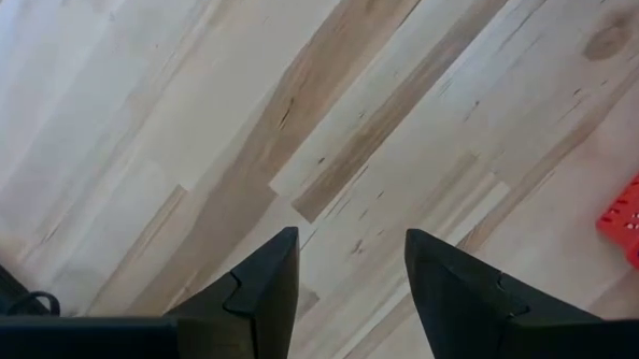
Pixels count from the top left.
Prompt: Which of the two, pixel (129, 271) or the basket at pixel (637, 210), is further from the camera?
Response: Pixel (129, 271)

Prompt: Which of the two, pixel (75, 60) or pixel (607, 123), is further from the camera?
Response: Pixel (75, 60)

Prompt: Which of the two, pixel (6, 139) or pixel (407, 290), is further from the camera?
Response: Pixel (6, 139)

Prompt: How far apart are the basket at pixel (637, 210) and pixel (607, 123) in real space, point to point? No need to be exact.
Response: Approximately 6 centimetres

Prompt: Distance, pixel (239, 152) to pixel (129, 271)? No need to be exact.
Response: Approximately 14 centimetres

Prompt: Could you tell me how far apart pixel (407, 290) and pixel (75, 60) really are? No need to be exact.
Response: Approximately 32 centimetres

